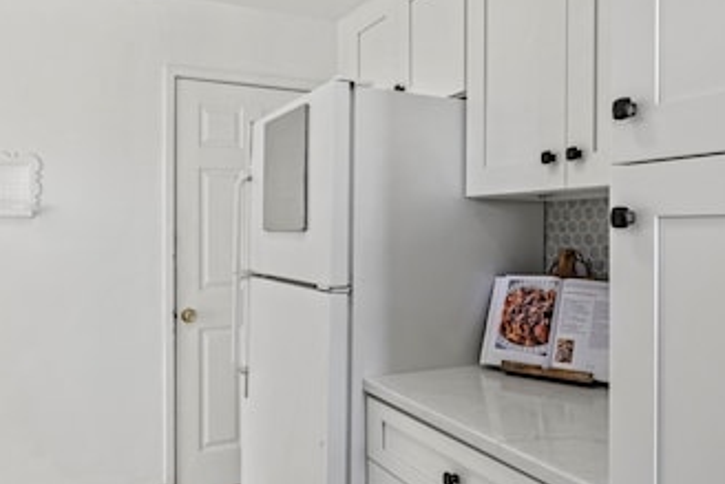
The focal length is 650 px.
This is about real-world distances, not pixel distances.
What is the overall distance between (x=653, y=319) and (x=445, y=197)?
0.96 m

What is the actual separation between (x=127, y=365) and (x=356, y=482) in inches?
59.4

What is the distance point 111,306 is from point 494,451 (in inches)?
80.2

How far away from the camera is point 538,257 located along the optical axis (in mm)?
2035

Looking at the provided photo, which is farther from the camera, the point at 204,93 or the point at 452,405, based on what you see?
the point at 204,93

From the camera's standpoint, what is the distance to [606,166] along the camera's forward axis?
57.7 inches

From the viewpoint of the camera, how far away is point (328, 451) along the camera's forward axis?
168 cm

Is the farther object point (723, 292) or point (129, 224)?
point (129, 224)

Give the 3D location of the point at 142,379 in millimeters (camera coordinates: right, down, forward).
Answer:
(-977, 607, 2859)

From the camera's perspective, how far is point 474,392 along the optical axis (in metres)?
1.62

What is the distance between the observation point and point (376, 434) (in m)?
1.68

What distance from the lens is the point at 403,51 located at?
235 centimetres

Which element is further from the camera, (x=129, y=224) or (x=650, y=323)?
(x=129, y=224)

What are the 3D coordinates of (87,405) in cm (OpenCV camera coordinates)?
(-118, 70, 277)

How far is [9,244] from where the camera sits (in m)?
2.62

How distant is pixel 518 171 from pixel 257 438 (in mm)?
1201

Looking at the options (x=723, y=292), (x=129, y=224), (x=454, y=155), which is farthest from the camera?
(x=129, y=224)

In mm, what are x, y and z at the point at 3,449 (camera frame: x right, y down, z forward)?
(-1472, 849, 2630)

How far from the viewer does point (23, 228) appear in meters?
2.64

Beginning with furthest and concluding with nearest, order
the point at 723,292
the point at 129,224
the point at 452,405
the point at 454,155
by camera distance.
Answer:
the point at 129,224 → the point at 454,155 → the point at 452,405 → the point at 723,292

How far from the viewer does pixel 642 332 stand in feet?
3.13

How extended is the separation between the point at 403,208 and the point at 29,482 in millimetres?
2063

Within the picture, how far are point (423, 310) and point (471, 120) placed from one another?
0.56m
